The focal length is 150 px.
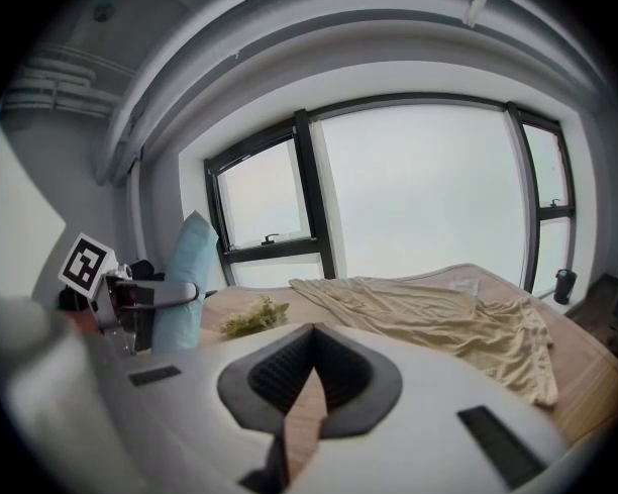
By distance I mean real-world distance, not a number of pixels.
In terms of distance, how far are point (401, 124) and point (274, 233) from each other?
117.9 centimetres

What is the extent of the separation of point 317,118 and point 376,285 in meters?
1.094

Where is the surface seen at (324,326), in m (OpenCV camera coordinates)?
(0.011, 0.055, 0.098)

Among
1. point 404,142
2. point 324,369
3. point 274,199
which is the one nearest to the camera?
point 324,369

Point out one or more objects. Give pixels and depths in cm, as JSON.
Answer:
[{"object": "umbrella", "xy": [191, 256], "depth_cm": 19.0}]

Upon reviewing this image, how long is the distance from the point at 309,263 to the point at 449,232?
978 millimetres

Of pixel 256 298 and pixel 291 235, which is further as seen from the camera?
pixel 291 235

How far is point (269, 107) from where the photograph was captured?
2.384ft

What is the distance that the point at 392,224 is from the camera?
0.884 meters

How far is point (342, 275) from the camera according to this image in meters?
1.027

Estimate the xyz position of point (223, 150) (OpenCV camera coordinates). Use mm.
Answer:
(-722, -818, 1067)

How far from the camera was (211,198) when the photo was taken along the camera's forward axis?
45.36 inches

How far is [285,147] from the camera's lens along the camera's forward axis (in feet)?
3.230

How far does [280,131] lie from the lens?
909 millimetres

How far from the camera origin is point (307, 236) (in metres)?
1.033

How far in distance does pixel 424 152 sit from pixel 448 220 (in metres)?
0.465

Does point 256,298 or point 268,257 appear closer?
point 256,298

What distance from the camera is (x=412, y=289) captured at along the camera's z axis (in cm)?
46.1
